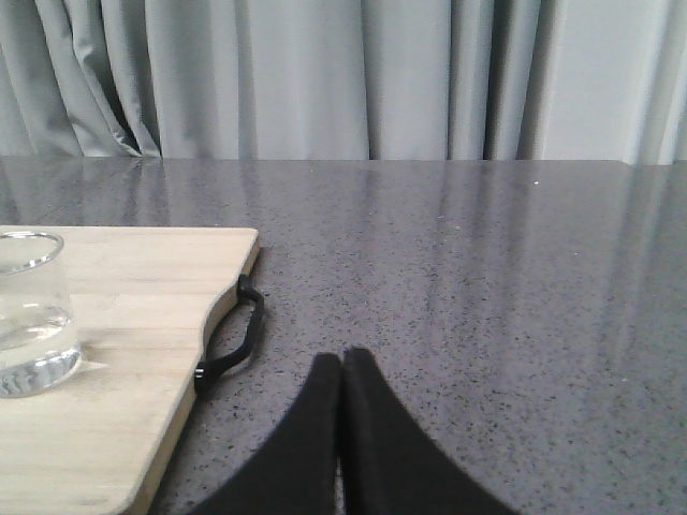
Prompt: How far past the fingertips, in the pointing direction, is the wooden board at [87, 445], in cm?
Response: 7cm

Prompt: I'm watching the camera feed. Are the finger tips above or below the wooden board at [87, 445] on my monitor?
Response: Above

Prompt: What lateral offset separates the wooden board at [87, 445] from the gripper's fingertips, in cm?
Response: Left 10cm

